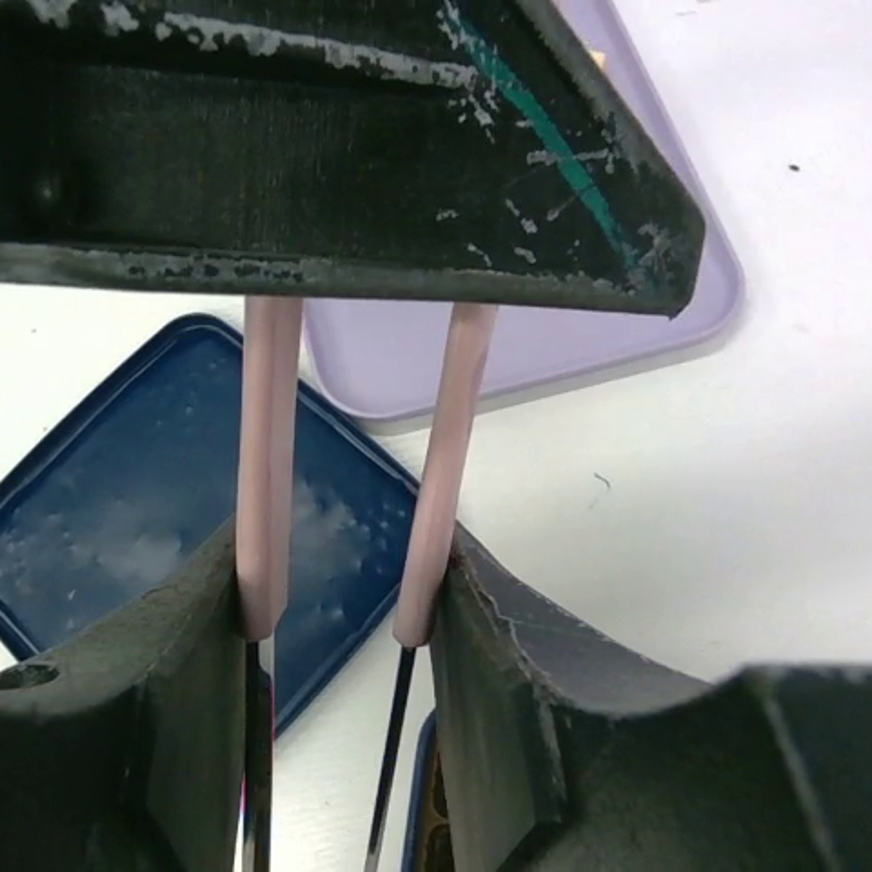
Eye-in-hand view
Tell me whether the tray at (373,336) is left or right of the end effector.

Right for the tray at (373,336).

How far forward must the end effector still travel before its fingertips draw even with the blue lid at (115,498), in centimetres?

14.5 centimetres from the fingertips.

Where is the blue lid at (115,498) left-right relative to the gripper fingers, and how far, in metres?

Best guess: 0.117 metres left.

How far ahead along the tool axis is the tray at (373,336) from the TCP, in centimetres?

21.9 centimetres.

